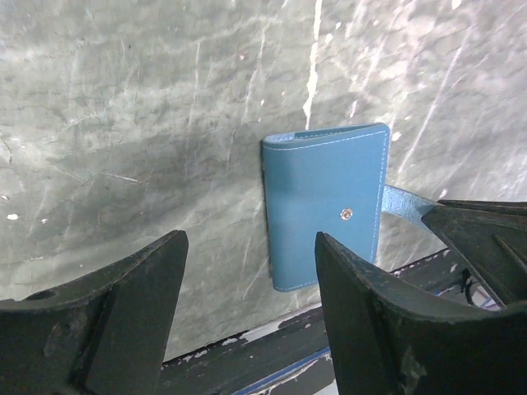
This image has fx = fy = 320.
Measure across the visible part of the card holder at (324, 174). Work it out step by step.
True size ≈ 9.5 cm
Edge pixels: (267, 214), (418, 196)
Size in the image = √((418 - 267)² + (214 - 196)²) = 152 px
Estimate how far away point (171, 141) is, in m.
0.15
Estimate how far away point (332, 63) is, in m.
0.18
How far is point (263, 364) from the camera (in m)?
0.26
